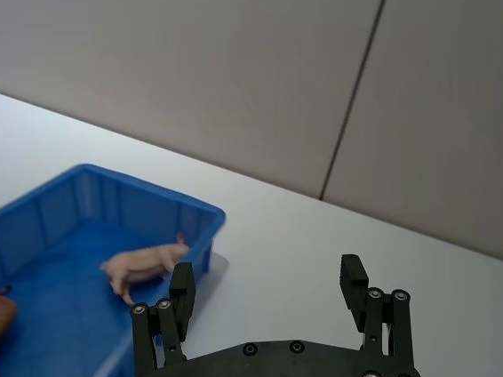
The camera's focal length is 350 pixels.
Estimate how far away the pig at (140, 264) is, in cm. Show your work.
Actual size ≈ 6.4 cm
Edges: (112, 288), (165, 244)
Size in pixels = √((165 − 112)² + (288 − 244)²) = 69 px
Distance = focal length × actual size / size in pixels = 350 × 6.4 / 69 = 32.5 cm
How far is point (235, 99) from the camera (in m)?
0.516
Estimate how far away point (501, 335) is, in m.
0.371
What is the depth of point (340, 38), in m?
0.437
